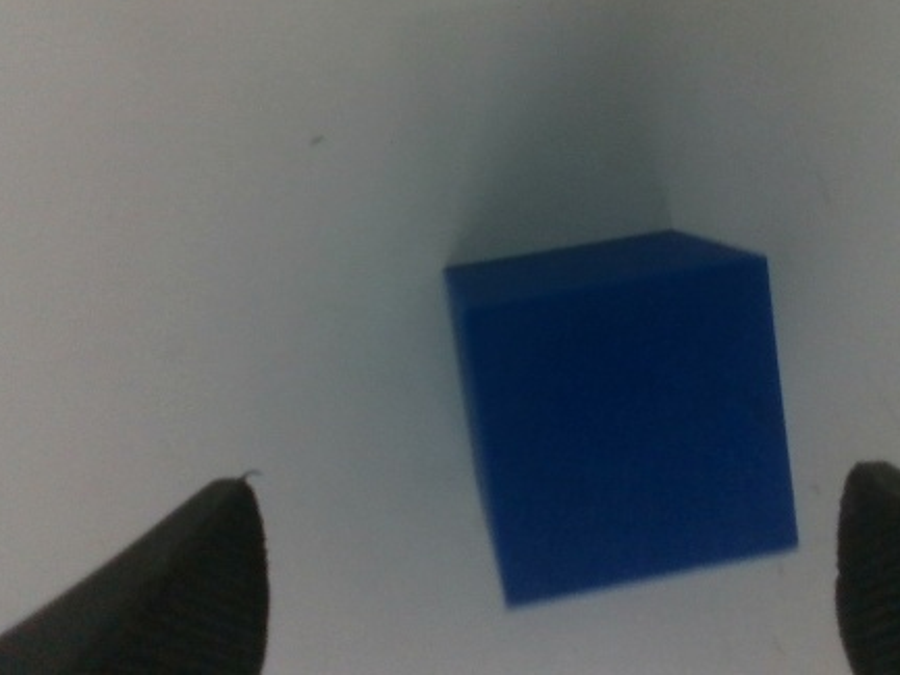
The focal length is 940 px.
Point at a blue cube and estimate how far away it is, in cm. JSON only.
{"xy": [622, 416], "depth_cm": 14.8}
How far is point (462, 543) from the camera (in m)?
0.20
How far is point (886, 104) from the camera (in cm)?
19.9
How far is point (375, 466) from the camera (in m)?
0.20
